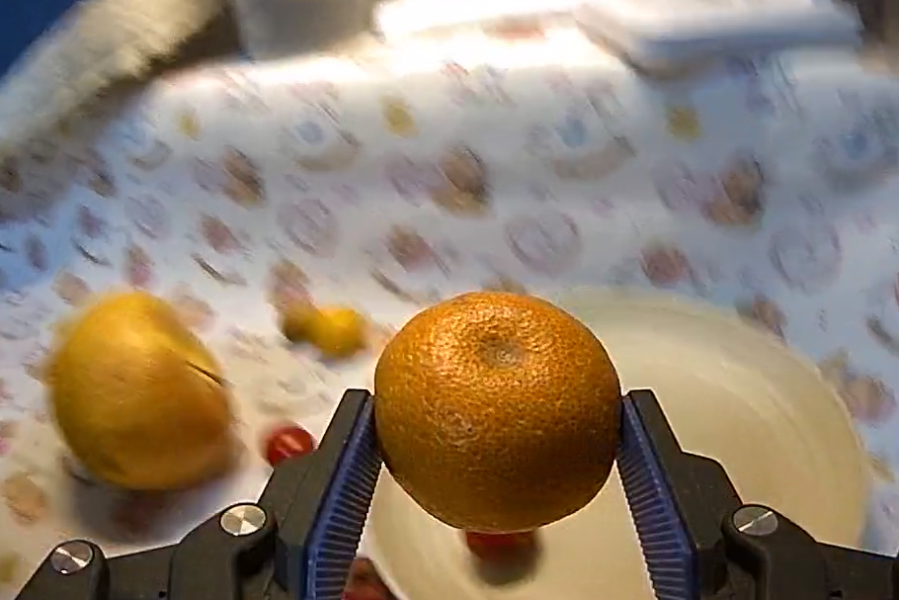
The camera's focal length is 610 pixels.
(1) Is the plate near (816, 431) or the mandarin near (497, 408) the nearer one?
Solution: The mandarin is in front.
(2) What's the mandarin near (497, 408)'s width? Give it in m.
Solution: My estimate is 0.046m.
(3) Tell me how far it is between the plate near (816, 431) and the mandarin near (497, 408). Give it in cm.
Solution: It's about 18.7cm.
